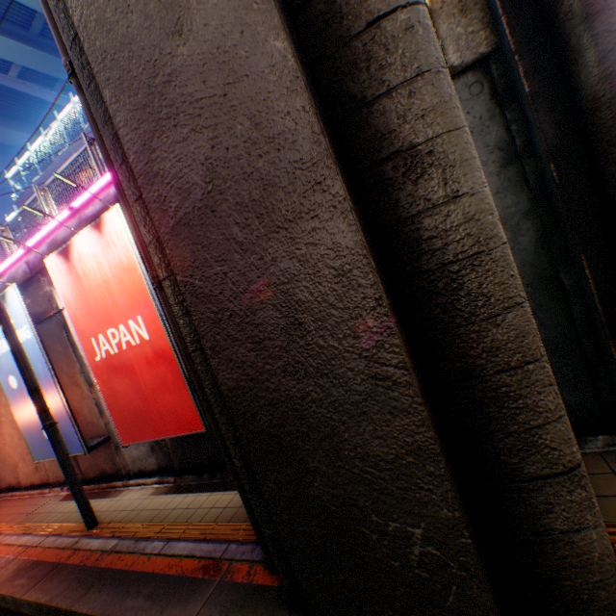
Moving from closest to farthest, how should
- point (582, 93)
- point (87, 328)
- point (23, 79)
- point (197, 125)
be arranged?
point (197, 125)
point (582, 93)
point (87, 328)
point (23, 79)

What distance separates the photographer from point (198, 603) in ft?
12.3

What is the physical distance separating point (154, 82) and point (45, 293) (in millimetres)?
8120

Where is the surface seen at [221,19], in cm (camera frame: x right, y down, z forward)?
(-54, -181, 194)

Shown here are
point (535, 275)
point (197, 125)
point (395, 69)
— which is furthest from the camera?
point (535, 275)

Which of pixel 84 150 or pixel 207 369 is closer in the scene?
pixel 207 369

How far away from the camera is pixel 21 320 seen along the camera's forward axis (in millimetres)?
7438

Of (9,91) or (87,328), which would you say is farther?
(9,91)

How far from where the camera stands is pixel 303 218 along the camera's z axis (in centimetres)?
198

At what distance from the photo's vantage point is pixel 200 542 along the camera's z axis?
4.81 m

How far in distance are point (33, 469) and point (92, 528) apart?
6041mm

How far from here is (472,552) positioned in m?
1.98

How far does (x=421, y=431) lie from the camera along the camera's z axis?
1.95 metres

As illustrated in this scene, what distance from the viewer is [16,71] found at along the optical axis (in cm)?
2736

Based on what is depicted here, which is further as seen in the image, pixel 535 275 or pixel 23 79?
pixel 23 79

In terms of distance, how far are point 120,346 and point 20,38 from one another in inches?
1341

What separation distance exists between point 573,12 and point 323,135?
290 centimetres

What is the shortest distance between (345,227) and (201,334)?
1.45 m

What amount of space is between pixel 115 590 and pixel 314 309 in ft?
18.2

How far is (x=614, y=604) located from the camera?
2.13m

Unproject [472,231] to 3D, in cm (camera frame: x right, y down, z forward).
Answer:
(106, -50, 200)

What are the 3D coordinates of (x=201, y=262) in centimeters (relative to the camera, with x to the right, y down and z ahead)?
(-82, -35, 238)

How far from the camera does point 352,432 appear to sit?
2.15 metres
